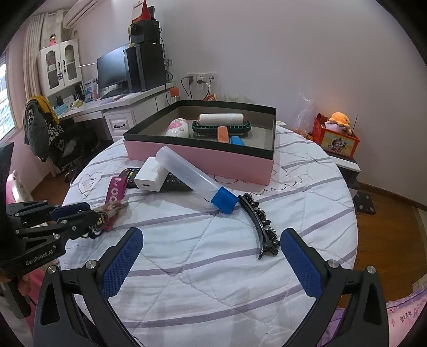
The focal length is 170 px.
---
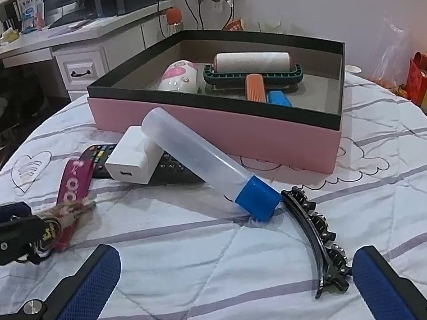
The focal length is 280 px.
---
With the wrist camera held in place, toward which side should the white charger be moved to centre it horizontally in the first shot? Right
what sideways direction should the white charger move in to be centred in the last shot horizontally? Right
